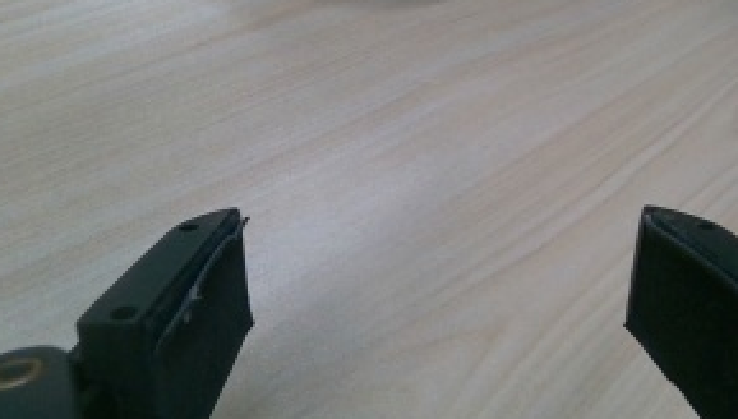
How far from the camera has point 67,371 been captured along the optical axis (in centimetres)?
6.4

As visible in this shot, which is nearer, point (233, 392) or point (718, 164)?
point (233, 392)

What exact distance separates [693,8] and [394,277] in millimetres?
200

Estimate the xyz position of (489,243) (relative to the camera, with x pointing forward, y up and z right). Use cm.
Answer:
(16.3, -1.0, 3.5)

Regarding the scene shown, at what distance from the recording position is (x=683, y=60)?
22.5 cm

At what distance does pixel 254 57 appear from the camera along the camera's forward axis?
6.86 inches

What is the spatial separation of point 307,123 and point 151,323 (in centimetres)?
10.9

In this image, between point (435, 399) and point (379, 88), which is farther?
point (379, 88)

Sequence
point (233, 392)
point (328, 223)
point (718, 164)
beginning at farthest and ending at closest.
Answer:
point (718, 164) → point (328, 223) → point (233, 392)

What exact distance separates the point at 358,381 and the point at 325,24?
11.8 centimetres

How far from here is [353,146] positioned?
16.8 cm

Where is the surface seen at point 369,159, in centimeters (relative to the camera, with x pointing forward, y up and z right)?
(16.6, 1.5, 0.0)

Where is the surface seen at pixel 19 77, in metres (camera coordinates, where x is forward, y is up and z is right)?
(0.153, 0.036, -0.096)

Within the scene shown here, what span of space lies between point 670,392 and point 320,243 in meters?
0.107

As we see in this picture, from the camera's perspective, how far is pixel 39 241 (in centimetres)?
13.4

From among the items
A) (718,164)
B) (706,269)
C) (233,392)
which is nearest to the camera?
(706,269)

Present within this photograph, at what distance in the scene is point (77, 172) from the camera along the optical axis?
0.474ft

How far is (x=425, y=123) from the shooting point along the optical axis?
0.583 feet

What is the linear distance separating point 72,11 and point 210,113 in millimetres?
54

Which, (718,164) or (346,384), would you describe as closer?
(346,384)

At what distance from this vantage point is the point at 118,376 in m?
0.066

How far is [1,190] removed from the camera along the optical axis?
13.8 centimetres

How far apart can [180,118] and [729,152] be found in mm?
196
